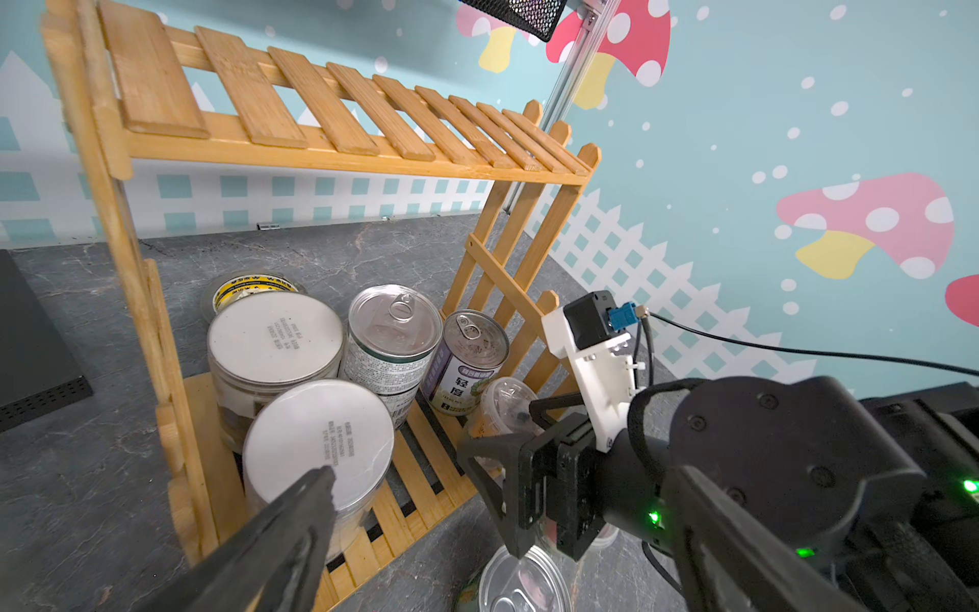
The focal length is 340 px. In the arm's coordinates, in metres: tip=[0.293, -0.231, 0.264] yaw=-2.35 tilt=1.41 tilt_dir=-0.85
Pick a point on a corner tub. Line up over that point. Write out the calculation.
Corner tub: at (505, 403)
Where the gripper would land: below the picture
Offset right in the picture ≈ 0.076 m
Offset up in the picture ≈ 0.159 m
Picture right, in the arm's axes = (cos(yaw), sin(yaw)) = (cos(-2.35), sin(-2.35)) = (-0.703, -0.711)
Picture up, in the arm's axes = (-sin(yaw), cos(yaw)) = (0.711, -0.703)
Move = offset right × picture right + offset up × picture up = 0.076 × (-0.703, -0.711) + 0.159 × (0.711, -0.703) = (0.060, -0.166) m
Target = tip + move = (0.293, -0.231) + (0.060, -0.166) = (0.353, -0.397) m
Length of the move = √(0.060² + (-0.166)²) = 0.177 m
Already lined up (within 0.02 m)? 0.177 ≥ 0.02, so no
